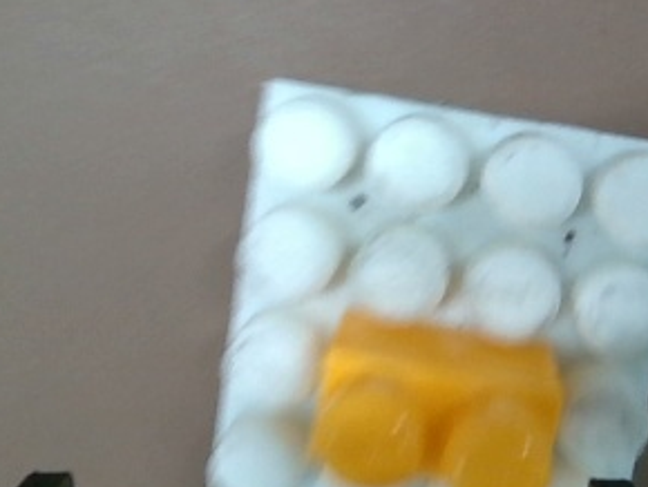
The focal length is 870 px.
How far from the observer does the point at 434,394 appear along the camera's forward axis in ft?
0.728

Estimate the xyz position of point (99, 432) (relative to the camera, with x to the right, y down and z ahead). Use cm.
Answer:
(-7.1, 5.9, 28.7)

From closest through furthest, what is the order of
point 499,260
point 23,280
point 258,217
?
point 499,260, point 258,217, point 23,280

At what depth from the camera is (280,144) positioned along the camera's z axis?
238 mm

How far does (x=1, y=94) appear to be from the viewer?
0.268 meters

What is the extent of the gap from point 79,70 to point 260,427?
119 mm

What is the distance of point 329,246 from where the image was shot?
0.243 metres

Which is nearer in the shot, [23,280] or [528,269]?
[528,269]

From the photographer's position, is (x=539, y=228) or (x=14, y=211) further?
(x=14, y=211)

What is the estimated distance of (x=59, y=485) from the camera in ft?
0.500

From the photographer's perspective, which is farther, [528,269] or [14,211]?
[14,211]

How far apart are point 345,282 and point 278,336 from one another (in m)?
0.024

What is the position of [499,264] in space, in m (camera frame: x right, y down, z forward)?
(0.048, 0.006, 0.237)

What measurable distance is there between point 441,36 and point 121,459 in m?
0.167

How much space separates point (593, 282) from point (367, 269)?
6.2cm

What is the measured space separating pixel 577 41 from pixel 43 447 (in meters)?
0.210

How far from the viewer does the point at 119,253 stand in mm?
274

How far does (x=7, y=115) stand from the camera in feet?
0.882

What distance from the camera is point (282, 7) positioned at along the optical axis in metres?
0.252

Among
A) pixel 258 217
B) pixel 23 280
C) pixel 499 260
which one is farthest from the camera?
pixel 23 280

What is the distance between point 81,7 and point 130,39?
0.69 inches

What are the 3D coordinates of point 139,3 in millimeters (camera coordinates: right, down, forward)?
(-55, -72, 257)

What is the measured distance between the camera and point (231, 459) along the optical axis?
10.32 inches
